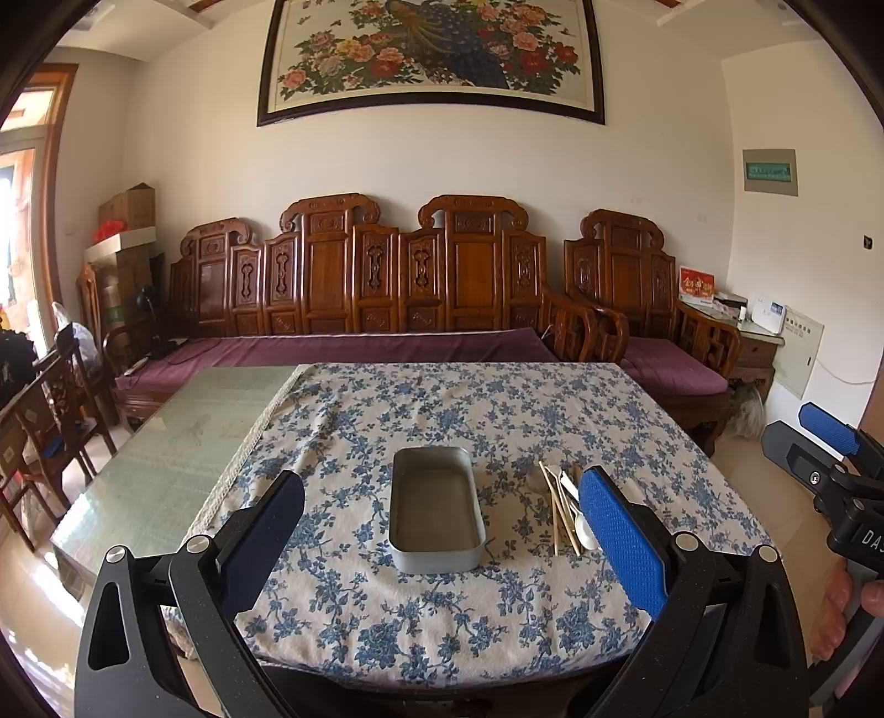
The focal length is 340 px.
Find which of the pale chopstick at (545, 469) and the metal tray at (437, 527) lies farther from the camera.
the pale chopstick
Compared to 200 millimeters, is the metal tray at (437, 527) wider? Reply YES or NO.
NO
